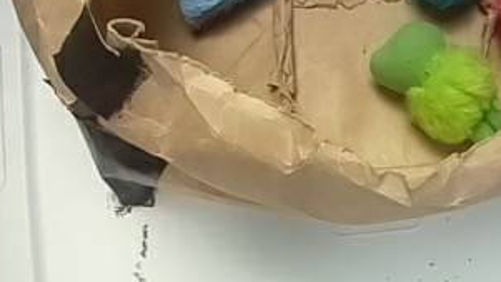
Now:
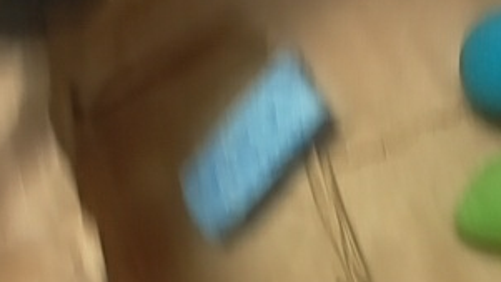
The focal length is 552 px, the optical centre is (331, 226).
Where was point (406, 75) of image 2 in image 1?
out of view
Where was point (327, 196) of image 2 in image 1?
[282, 23]
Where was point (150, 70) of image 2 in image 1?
out of view
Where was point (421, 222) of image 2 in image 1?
[347, 65]
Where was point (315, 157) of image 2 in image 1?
out of view
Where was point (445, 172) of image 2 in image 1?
[376, 35]
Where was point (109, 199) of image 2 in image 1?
out of view
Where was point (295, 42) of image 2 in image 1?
out of view
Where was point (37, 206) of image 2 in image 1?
out of view
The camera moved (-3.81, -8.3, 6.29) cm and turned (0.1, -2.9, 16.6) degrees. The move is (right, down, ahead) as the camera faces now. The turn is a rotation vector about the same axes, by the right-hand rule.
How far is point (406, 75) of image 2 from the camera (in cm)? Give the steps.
In image 1: out of view, so can't triangulate
Depth ≈ 22.8 cm
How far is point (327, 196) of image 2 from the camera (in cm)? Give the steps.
In image 1: (282, 23)
Lens distortion: small
Corrected for the turn = (282, 23) rotated by (-0.1, 2.9, -16.6) degrees = (254, 44)
Disparity in y = 44 - 196 = -152 px
Pixels from centre = 44 - 226 = -182 px
Depth = (focal length · move down - pixels from centre · move ahead) / disparity = (552 · (-8.3) - (-182) · 6.29) / (-152) = (-4581.6 - (-1144.78)) / (-152) = -3436.82 / (-152) = 22.6 cm
